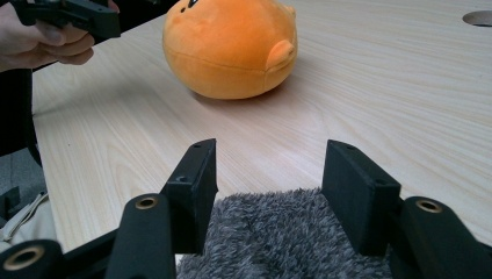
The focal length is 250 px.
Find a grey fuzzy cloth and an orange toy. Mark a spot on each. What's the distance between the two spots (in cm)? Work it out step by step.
Grey fuzzy cloth: pixel (277, 238), depth ≈ 14.8 cm
Orange toy: pixel (230, 37), depth ≈ 22.4 cm
Difference in the image plane ≈ 15.2 cm
Depth difference = 22.4 - 14.8 = 7.6 cm
Distance = √(difference in the image plane² + depth difference²) = √(15.2² + 7.6²) = 17.0 cm
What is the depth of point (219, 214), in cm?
16.5
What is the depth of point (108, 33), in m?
0.213
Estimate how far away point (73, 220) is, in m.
0.217
